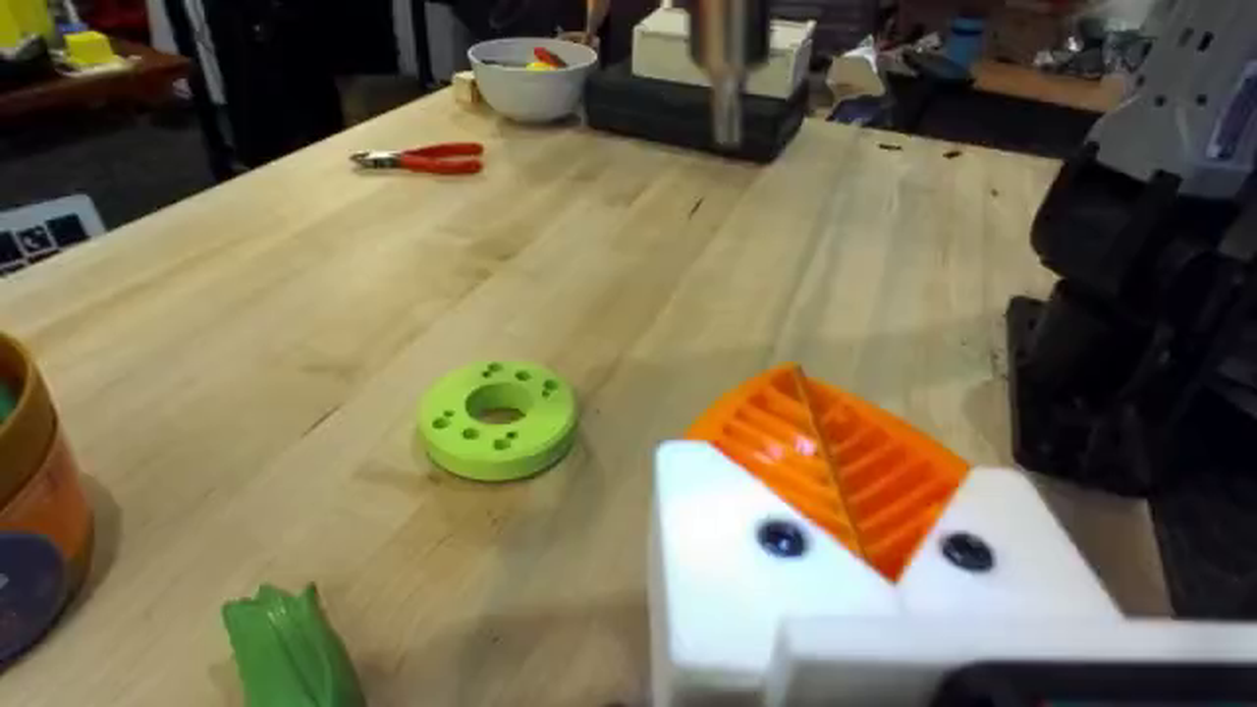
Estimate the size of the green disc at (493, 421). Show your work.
Actual size ≈ 8.8 cm
Edge pixels: (417, 421), (576, 421)
Apparent size = 576 − 417 = 159 px
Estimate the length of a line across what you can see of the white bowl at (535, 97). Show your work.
Actual size ≈ 12.4 cm
Edge pixels: (476, 79), (584, 79)
Apparent size = 584 − 476 = 108 px
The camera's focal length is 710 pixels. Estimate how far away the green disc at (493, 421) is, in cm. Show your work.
Distance from the camera = focal length × actual size / apparent size = 710 × 8.8 / 159 = 39.3 cm
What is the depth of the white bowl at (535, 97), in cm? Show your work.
Distance from the camera = focal length × actual size / apparent size = 710 × 12.4 / 108 = 81.5 cm
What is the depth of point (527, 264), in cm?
58.3
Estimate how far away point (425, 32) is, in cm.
322.3
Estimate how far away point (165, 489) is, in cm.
37.2
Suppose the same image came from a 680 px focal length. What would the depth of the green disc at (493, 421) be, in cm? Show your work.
Distance from the camera = focal length × actual size / apparent size = 680 × 8.8 / 159 = 37.6 cm
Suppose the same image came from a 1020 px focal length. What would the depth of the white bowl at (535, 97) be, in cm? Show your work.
Distance from the camera = focal length × actual size / apparent size = 1020 × 12.4 / 108 = 117.1 cm
